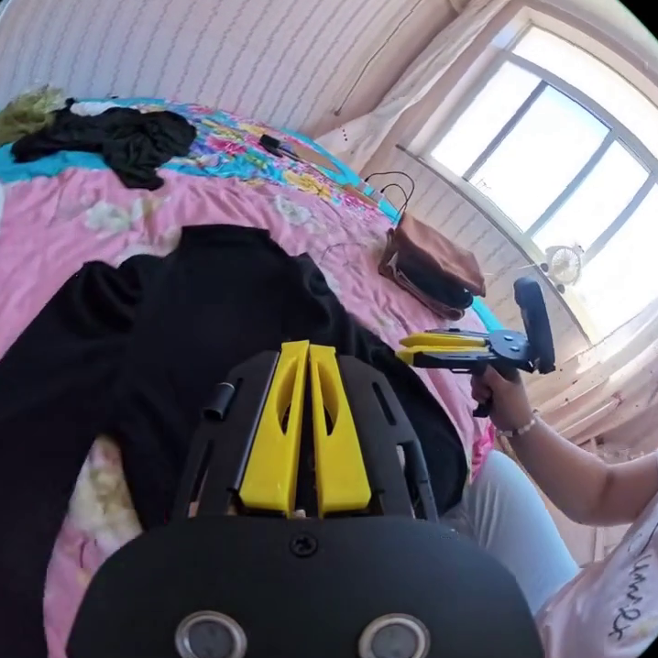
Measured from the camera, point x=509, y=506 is 37.3cm away.
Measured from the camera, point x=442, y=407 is 44.1cm away.
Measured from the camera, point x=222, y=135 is 86.7cm away.
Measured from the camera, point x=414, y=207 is 185.2cm away.
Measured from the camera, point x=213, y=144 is 75.4cm away.
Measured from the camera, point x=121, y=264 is 27.0cm away.
